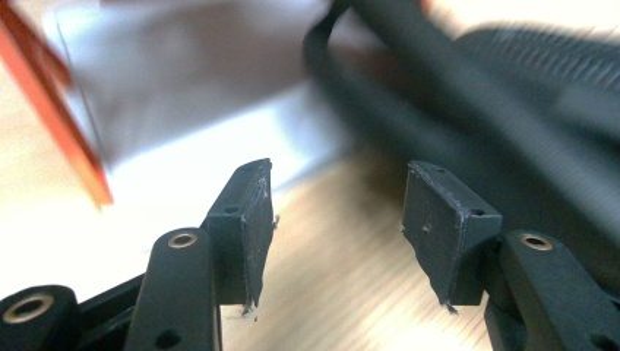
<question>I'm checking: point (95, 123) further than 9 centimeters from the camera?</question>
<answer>Yes</answer>
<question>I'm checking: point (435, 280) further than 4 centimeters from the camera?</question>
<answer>Yes</answer>
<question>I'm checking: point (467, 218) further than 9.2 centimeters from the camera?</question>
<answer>No</answer>
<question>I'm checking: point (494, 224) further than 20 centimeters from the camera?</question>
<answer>No</answer>
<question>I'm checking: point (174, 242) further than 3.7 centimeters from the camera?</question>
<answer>Yes</answer>
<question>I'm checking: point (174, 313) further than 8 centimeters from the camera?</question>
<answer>No</answer>
